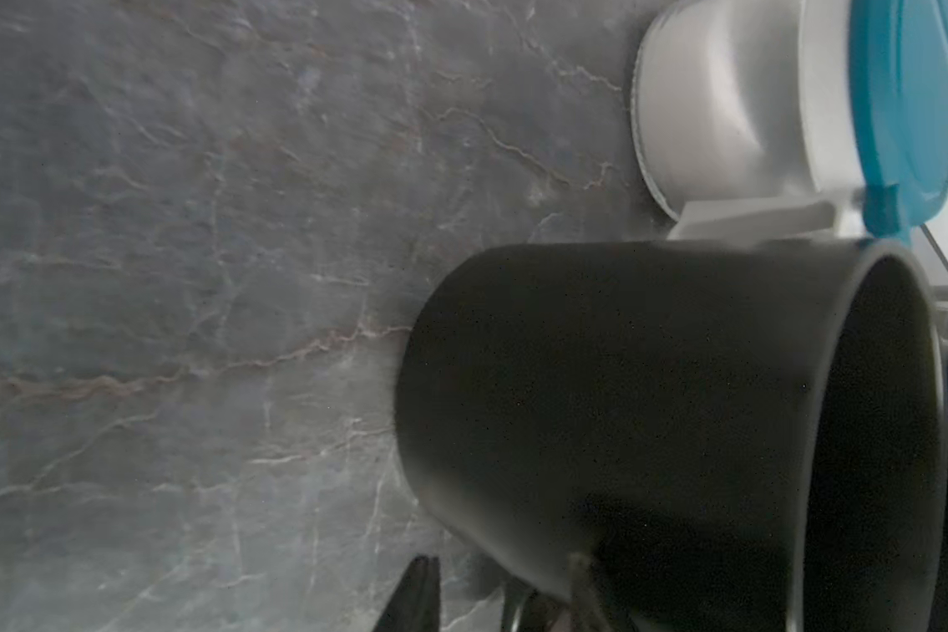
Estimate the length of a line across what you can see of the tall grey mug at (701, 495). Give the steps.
Real size ≈ 11.6 cm
Edges: (418, 495), (944, 495)
Size in the image = 944 - 418 = 526 px
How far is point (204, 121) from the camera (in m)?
0.113
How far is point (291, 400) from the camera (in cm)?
12.5
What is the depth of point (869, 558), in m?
0.119
